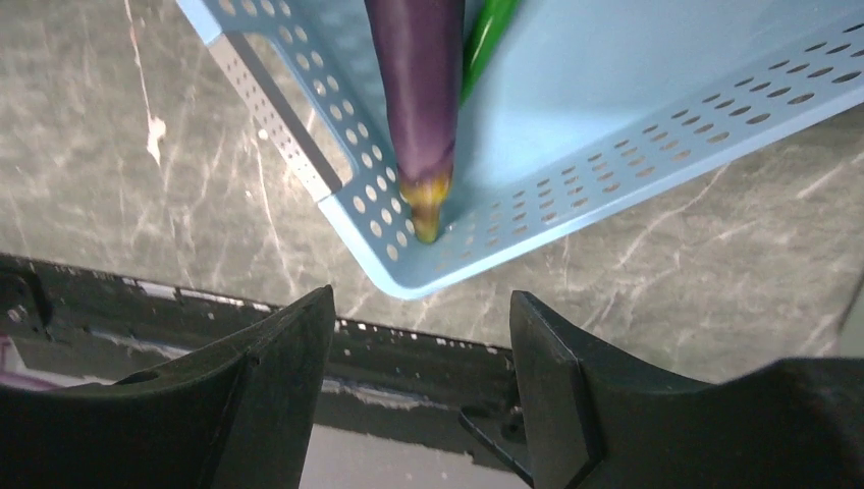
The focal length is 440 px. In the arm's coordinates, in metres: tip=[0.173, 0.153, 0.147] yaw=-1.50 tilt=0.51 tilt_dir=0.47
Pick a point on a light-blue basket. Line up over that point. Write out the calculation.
Light-blue basket: at (634, 91)
Going straight down, the gripper lands at: (478, 186)
Offset right in the picture ≈ 0.081 m
Offset up in the picture ≈ 0.057 m
Picture right, in the arm's axes = (cos(yaw), sin(yaw)) = (cos(-1.50), sin(-1.50)) = (0.071, -0.997)
Picture up, in the arm's axes = (-sin(yaw), cos(yaw)) = (0.997, 0.071)
Move = offset right × picture right + offset up × picture up = 0.081 × (0.071, -0.997) + 0.057 × (0.997, 0.071) = (0.063, -0.077) m
Goal = tip + move = (0.173, 0.153) + (0.063, -0.077) = (0.236, 0.076) m
Length of the move = √(0.063² + (-0.077)²) = 0.099 m
Lined up to begin with (within 0.02 m)? 0.099 ≥ 0.02, so no
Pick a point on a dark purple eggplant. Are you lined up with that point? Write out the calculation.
Dark purple eggplant: at (415, 24)
Going straight down, the gripper lands at: (478, 186)
Offset right in the picture ≈ -0.027 m
Offset up in the picture ≈ 0.088 m
Picture right, in the arm's axes = (cos(yaw), sin(yaw)) = (cos(-1.50), sin(-1.50)) = (0.071, -0.997)
Picture up, in the arm's axes = (-sin(yaw), cos(yaw)) = (0.997, 0.071)
Move = offset right × picture right + offset up × picture up = -0.027 × (0.071, -0.997) + 0.088 × (0.997, 0.071) = (0.086, 0.033) m
Goal = tip + move = (0.173, 0.153) + (0.086, 0.033) = (0.259, 0.186) m
Length of the move = √(0.086² + 0.033²) = 0.092 m
Lined up (within 0.02 m)? 0.092 ≥ 0.02, so no
